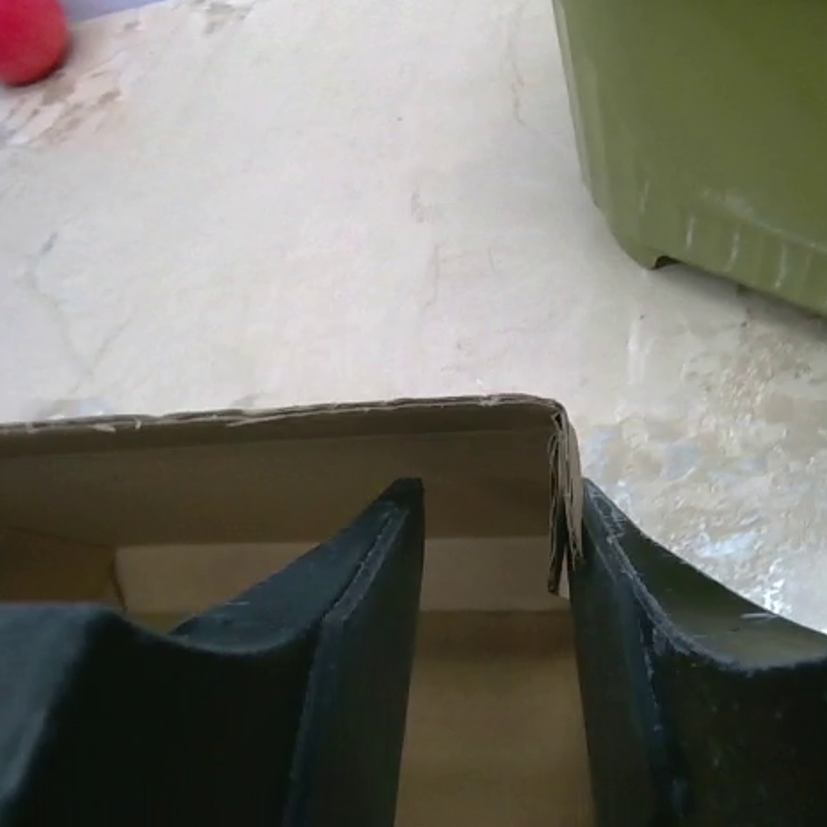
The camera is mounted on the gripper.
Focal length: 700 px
Horizontally in the image, the thin cardboard at (157, 516) is, relative to the box at (826, 141), to the left.
Toward the thin cardboard at (157, 516), the box at (826, 141) must move in the image in this vertical direction: down.
